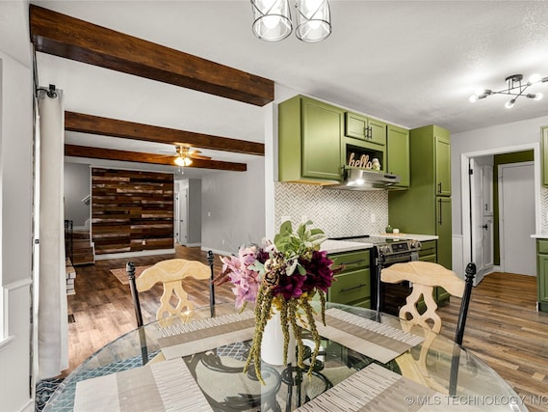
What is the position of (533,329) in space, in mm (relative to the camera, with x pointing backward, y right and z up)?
(-3011, 2599, -1237)

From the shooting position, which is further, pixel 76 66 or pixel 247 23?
pixel 76 66

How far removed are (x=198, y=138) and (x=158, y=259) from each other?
158 inches

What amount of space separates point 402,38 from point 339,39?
1.48ft

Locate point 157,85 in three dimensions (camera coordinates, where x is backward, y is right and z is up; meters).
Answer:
(-3.01, -1.18, 1.22)

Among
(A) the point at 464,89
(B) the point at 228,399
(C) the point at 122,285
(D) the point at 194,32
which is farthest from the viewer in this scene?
(C) the point at 122,285

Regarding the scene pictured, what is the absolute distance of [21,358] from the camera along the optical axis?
1.73 metres

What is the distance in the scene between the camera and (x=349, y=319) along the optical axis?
1.43m

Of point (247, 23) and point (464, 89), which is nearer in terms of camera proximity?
point (247, 23)

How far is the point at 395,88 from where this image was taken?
3090 millimetres

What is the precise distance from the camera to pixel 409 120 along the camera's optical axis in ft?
13.8

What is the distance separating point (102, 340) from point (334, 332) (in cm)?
254

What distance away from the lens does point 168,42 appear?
86.7 inches

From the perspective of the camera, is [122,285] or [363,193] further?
[122,285]

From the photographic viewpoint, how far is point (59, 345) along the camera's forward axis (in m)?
2.24

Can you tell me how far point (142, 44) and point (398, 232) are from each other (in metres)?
3.74

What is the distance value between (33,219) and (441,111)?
4.34 m

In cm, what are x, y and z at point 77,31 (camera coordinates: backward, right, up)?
(-190, -125, 111)

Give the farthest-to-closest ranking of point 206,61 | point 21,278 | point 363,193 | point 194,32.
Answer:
point 363,193 → point 206,61 → point 194,32 → point 21,278

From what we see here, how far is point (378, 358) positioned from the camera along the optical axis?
3.45 feet

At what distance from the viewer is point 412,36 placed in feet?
7.04

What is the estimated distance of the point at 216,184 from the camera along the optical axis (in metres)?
9.13

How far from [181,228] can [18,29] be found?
960 centimetres
